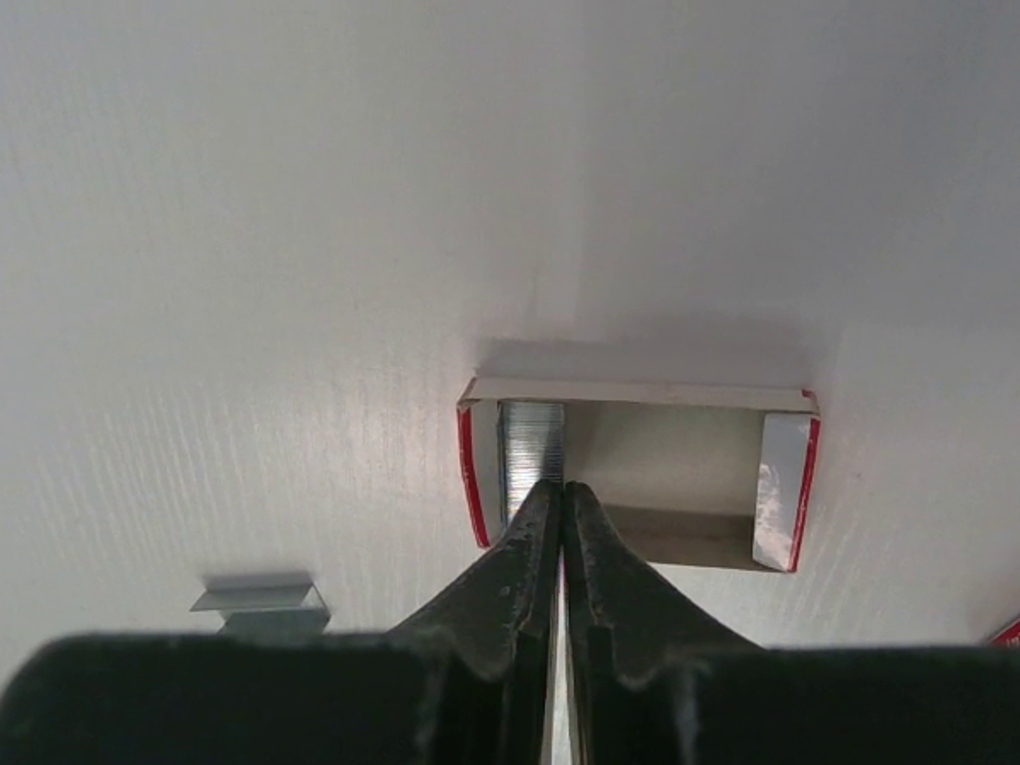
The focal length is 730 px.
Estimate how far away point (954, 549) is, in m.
0.150
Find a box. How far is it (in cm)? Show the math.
Location: (695, 455)
Opposite edges: (461, 467), (810, 481)
Size in the image = √((810 - 461)² + (481 - 467)²) = 349 px
Actual size ≈ 6.9 cm
Depth = focal length × actual size / size in the image = 730 × 6.9 / 349 = 14.4 cm
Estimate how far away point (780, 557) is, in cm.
15.1
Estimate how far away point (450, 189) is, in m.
0.132
